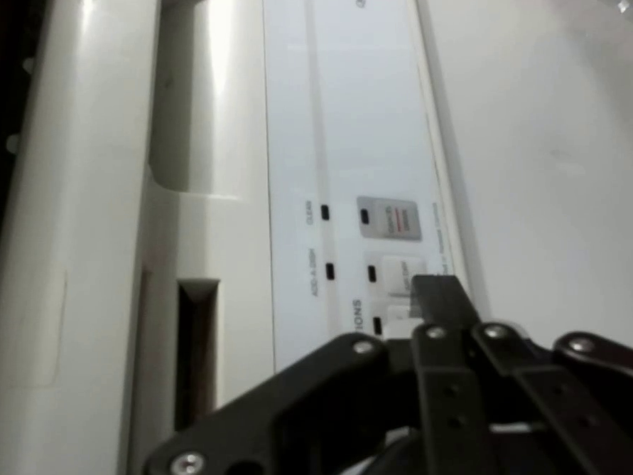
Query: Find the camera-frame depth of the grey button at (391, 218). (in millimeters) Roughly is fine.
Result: 190
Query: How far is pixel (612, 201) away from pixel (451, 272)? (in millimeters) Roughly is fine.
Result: 163
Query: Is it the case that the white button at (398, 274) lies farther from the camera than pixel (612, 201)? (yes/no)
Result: no
